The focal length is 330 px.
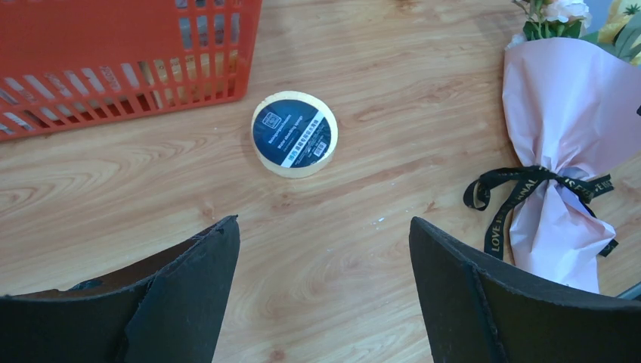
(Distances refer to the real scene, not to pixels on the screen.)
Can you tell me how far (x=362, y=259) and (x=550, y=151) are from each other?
0.968ft

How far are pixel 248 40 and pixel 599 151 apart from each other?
485 mm

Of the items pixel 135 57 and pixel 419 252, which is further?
pixel 135 57

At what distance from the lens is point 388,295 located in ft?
1.259

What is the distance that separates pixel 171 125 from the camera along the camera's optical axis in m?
0.410

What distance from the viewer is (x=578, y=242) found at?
379mm

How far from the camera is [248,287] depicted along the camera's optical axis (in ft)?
1.173

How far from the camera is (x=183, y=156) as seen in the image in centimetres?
39.8

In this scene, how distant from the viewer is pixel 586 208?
0.446 m

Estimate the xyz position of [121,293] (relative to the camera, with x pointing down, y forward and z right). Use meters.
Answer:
(0.022, 0.064, -0.041)

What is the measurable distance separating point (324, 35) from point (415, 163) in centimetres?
25.0

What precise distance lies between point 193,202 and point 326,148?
168 millimetres

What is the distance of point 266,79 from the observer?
1.519 feet

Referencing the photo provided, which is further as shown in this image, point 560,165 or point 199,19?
point 560,165

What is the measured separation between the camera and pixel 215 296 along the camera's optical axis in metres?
0.115

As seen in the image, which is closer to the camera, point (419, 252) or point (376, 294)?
point (419, 252)

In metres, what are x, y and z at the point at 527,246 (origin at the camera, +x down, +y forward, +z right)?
(0.077, 0.406, 0.253)
